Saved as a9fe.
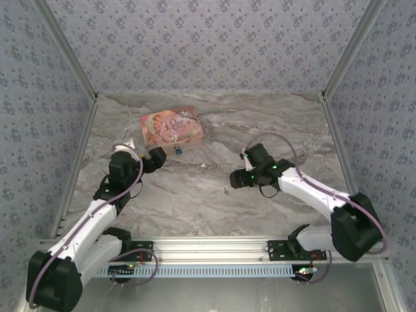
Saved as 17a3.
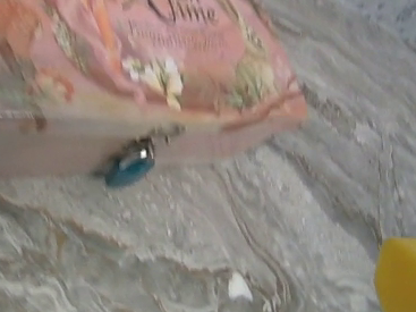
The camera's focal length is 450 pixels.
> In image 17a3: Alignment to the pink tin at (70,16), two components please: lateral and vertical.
left 41 millimeters, up 13 millimeters
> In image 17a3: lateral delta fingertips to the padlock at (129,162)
left 14 millimeters
